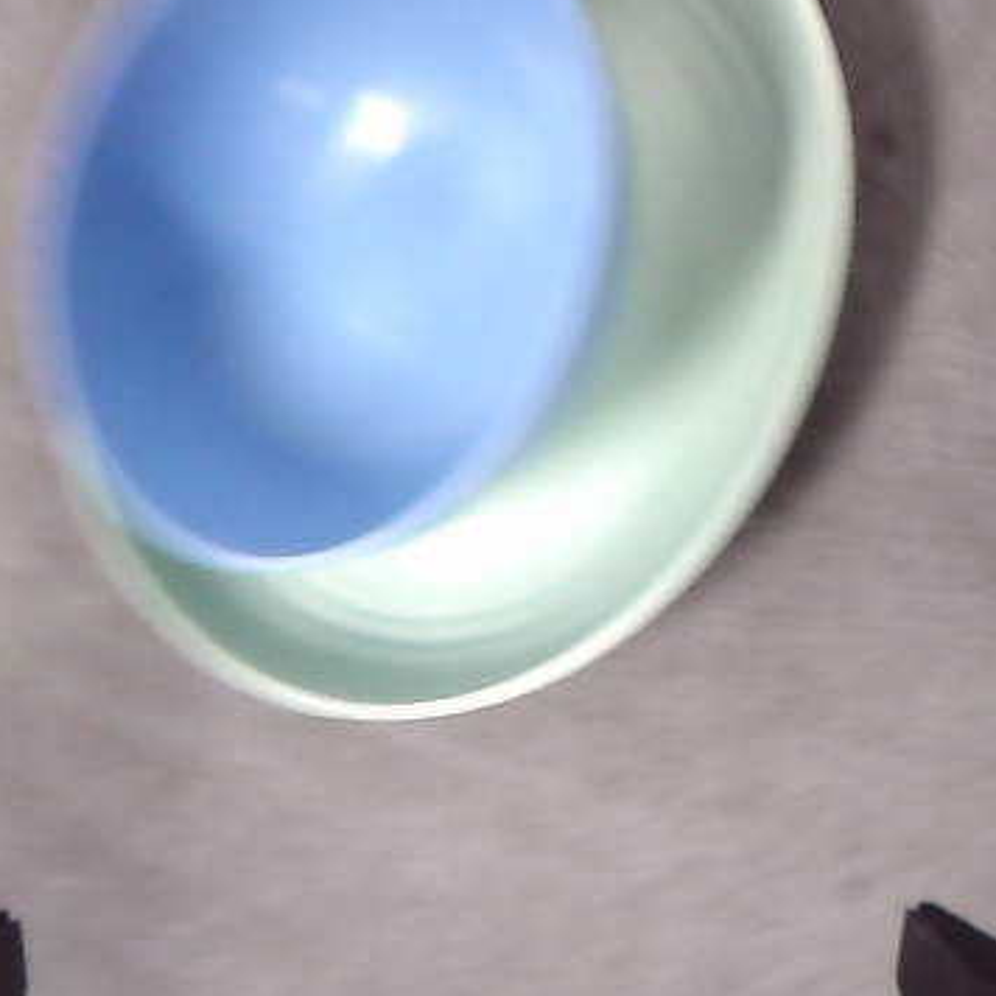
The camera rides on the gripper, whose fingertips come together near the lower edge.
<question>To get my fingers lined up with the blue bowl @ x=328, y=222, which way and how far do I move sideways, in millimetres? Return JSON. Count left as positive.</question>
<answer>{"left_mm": 33}</answer>
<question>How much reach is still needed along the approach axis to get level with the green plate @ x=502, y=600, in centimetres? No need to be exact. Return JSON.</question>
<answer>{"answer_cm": 17}</answer>
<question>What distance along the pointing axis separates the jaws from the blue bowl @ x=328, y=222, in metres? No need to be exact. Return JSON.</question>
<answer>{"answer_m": 0.23}</answer>
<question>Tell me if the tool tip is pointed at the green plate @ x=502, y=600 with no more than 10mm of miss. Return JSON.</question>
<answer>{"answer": false}</answer>
